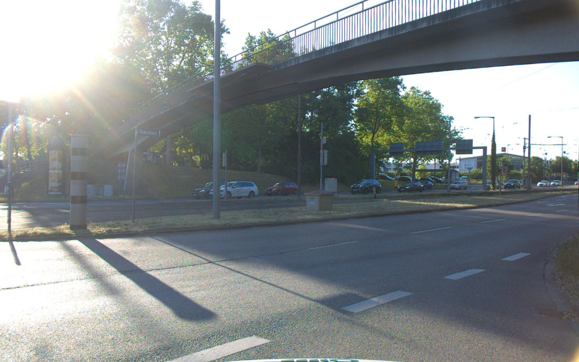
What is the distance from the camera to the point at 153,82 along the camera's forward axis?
196 feet

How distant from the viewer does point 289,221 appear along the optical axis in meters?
16.7

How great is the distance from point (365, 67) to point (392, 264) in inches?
448

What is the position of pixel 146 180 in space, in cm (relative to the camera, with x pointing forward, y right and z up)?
(5456, -1653, -24)

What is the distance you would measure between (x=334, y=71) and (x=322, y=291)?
49.8 ft

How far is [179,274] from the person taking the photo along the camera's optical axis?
793 centimetres

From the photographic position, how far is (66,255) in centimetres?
940

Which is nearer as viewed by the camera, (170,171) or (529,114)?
(529,114)

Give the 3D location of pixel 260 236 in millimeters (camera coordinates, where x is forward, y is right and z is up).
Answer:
(13192, -912, -1498)

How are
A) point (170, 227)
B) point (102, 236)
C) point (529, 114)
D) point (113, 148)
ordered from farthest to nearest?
point (113, 148) > point (529, 114) > point (170, 227) > point (102, 236)

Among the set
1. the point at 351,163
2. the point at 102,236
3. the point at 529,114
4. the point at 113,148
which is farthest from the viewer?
the point at 351,163

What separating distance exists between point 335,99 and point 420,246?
58.8 metres

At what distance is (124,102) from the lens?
5922 cm

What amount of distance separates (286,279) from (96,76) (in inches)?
2150

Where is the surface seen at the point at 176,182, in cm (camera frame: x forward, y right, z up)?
(5567, -1343, -43)

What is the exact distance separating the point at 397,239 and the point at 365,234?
1.29 meters

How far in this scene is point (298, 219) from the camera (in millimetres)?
17320

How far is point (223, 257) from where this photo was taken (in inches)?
386

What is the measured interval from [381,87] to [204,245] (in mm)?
69690

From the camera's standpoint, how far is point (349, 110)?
246 ft

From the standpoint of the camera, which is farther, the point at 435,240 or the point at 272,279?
the point at 435,240

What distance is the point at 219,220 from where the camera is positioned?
15443mm

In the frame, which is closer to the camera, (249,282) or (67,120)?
(249,282)
